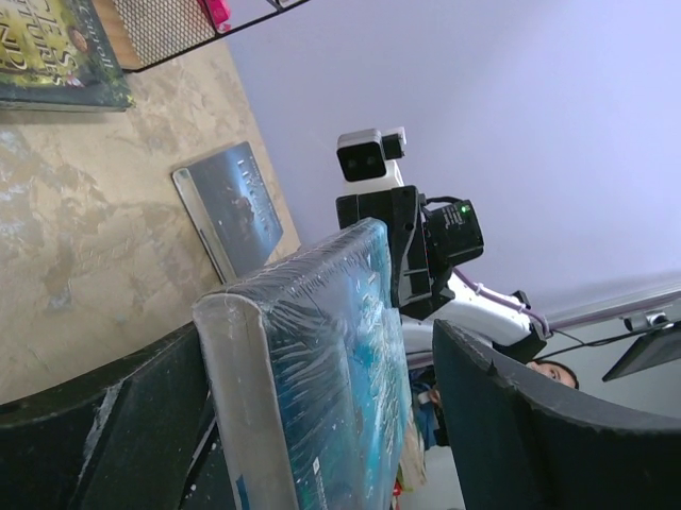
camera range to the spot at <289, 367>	12 centimetres
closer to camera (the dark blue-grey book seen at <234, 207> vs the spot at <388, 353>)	The spot at <388, 353>
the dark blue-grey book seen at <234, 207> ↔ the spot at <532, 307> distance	69 centimetres
